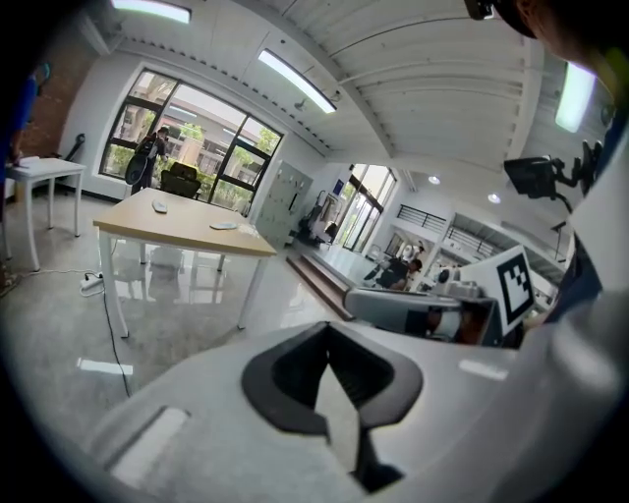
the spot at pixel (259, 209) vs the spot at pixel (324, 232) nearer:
spot at pixel (259, 209)
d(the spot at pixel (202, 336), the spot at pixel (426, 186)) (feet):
30.1
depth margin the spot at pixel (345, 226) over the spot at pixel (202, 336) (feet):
16.3
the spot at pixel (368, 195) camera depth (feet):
18.9
